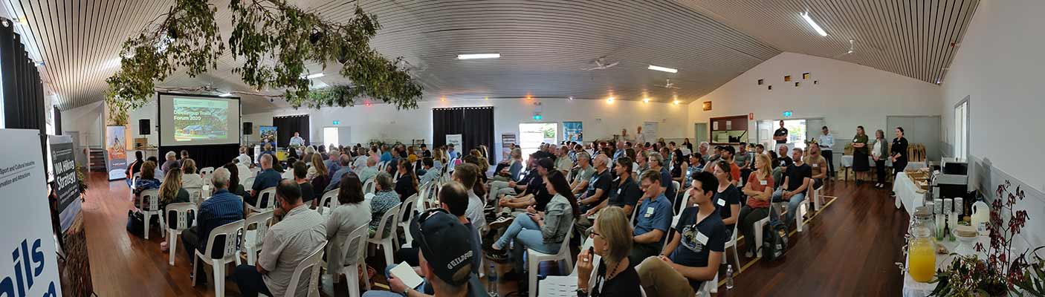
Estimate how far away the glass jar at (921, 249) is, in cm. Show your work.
Endpoints: (919, 207), (921, 282)
True size ≈ 35.0 cm
Size in pixels = √((921 − 919)² + (282 − 207)²) = 75 px
Focal length ≈ 460 px
Distance = focal length × true size ÷ size in pixels = 460 × 35.0 ÷ 75 = 214.7 cm
